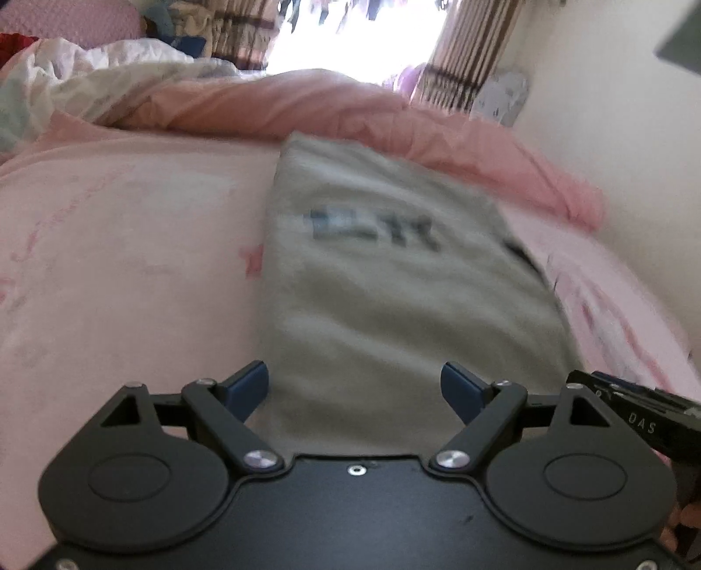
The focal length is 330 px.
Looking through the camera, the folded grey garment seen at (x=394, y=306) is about 0.205 meters away.
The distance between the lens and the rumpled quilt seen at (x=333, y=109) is 0.611 meters.
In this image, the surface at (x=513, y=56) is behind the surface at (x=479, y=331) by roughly 1.701 meters.
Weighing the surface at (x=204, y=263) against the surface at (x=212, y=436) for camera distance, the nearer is the surface at (x=212, y=436).
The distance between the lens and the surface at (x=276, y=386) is 0.157 meters.
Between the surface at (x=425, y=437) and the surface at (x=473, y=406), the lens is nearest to the surface at (x=473, y=406).
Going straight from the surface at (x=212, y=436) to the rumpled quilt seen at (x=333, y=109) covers 0.679 meters.
